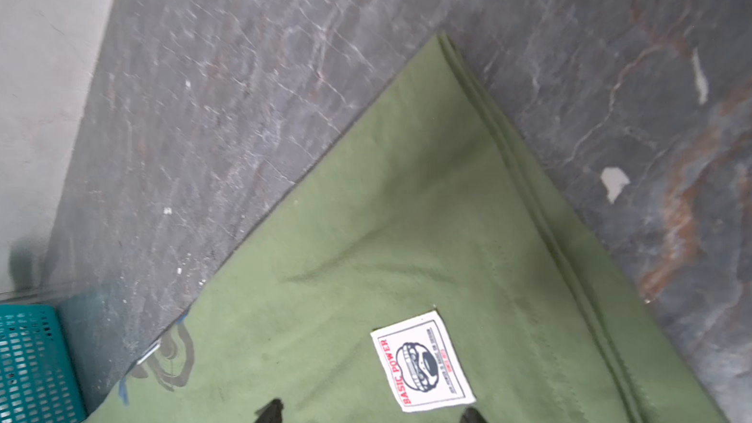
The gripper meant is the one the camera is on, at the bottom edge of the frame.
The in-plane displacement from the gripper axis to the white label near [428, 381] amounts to 2 centimeters right and 4 centimeters down.
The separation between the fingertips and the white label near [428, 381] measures 7 centimeters.
